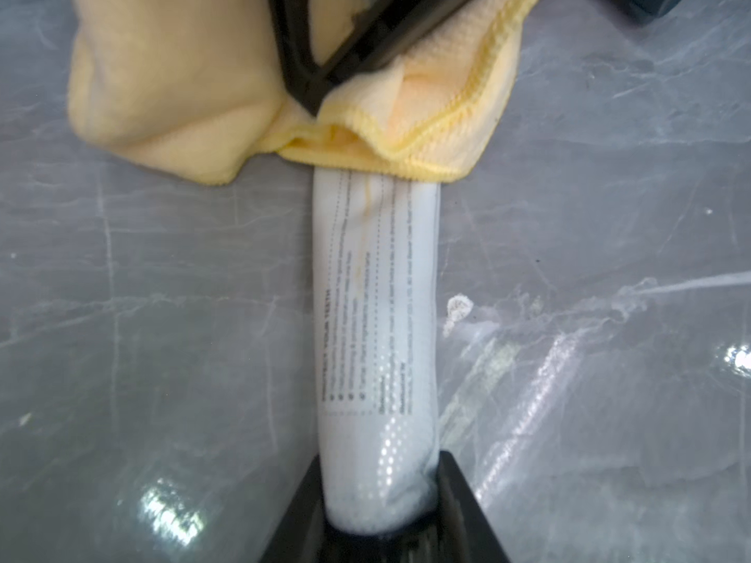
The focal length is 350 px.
1. Relative to the gripper, how far over to the left or right is the pale yellow cloth at (x=176, y=89) in cm? Leave out the unit. Positive means right.
-5
2. How much approach distance remains between the fingertips and the pale yellow cloth at (x=176, y=89) in cm? Leave out the unit.
4
3. does the white toothpaste tube at (x=377, y=318) fall within 2 cm of gripper tips
True or false?
false
4. Which vertical way does the arm shift, in its camera's picture, to aim straight at the pale yellow cloth at (x=176, y=89)?
up
